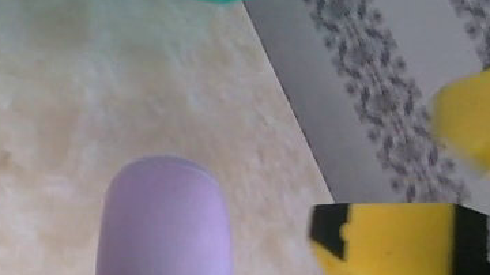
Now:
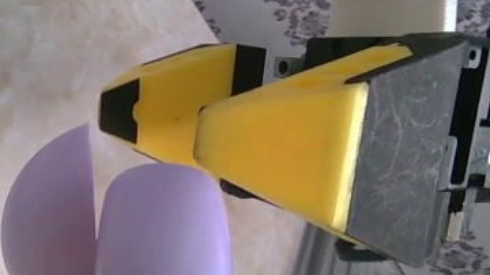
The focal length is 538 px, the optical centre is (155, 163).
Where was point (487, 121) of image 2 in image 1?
out of view
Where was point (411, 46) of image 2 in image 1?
moved
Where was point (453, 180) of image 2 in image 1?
out of view
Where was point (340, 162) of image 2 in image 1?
out of view
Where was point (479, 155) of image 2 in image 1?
out of view
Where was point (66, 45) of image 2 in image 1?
hidden
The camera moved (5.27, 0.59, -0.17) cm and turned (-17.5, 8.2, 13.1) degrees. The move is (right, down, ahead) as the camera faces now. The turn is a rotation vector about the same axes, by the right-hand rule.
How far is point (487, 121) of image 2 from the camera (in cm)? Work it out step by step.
Same point in image 1: out of view, so can't triangulate
Depth ≈ 15.3 cm
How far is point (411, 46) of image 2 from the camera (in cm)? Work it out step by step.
Same point in image 1: it moved, so can't triangulate
Depth ≈ 14.4 cm
